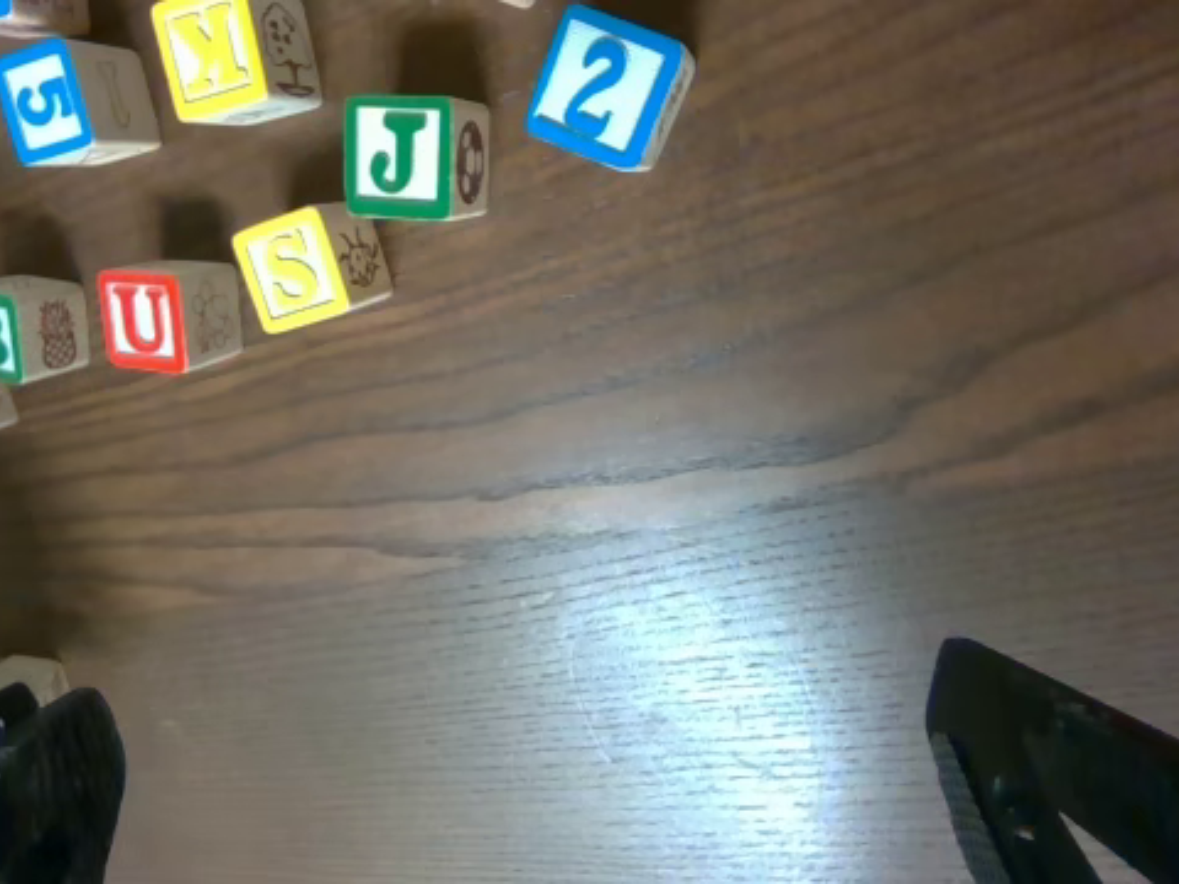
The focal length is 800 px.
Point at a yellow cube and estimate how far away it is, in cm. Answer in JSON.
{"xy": [239, 57], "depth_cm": 20.7}
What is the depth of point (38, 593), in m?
0.342
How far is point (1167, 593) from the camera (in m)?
0.206
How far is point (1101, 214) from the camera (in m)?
0.186
